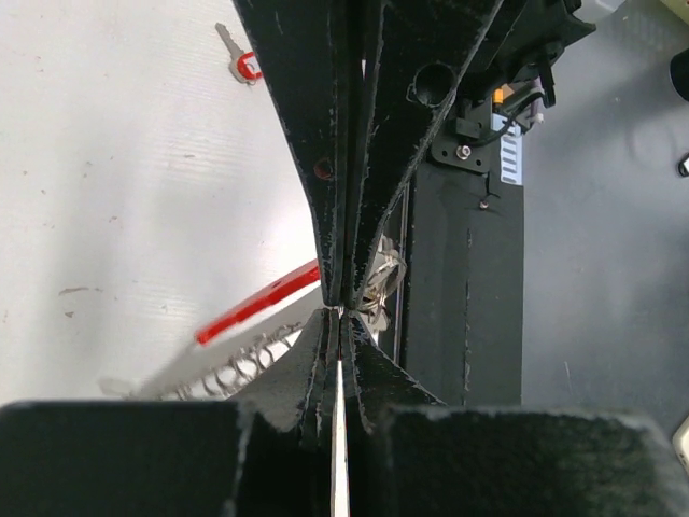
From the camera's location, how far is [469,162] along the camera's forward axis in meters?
0.456

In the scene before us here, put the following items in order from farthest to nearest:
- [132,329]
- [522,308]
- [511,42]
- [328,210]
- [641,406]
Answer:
[641,406] → [522,308] → [511,42] → [132,329] → [328,210]

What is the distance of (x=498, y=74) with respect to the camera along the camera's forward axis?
0.424 meters

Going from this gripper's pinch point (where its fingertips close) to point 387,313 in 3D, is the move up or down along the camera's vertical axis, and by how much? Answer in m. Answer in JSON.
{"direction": "down", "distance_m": 0.029}

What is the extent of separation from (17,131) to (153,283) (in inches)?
5.41

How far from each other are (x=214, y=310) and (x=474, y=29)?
305 millimetres

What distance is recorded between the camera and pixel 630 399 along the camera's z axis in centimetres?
50.3

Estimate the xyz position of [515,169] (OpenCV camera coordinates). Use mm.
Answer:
(177, -92, 485)

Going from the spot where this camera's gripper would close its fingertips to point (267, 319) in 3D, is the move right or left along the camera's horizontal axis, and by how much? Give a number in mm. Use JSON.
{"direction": "left", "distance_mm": 59}

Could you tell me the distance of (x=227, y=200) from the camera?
1.202ft

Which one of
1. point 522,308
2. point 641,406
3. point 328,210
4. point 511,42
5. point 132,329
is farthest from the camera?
point 641,406

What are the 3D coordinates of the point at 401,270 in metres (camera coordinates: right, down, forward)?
(0.051, 0.011, 0.423)

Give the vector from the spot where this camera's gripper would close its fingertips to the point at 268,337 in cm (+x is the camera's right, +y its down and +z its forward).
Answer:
(-5.8, 4.2, 21.4)

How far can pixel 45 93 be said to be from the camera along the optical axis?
12.95 inches

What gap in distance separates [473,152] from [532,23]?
0.415ft

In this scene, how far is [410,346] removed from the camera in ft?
1.349

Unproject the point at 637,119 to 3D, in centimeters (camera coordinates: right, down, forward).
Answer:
(36.4, -17.3, 57.5)

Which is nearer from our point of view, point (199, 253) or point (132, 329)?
point (132, 329)

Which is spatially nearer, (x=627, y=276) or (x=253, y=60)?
(x=253, y=60)

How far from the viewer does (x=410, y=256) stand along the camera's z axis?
16.70 inches

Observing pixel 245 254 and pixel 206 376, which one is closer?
pixel 206 376

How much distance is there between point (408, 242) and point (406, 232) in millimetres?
10

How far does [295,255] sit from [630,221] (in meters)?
0.410

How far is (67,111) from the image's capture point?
332mm

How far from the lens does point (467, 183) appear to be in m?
0.458

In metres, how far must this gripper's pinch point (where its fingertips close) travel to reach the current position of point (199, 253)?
0.232

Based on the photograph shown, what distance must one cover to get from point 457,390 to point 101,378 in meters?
0.289
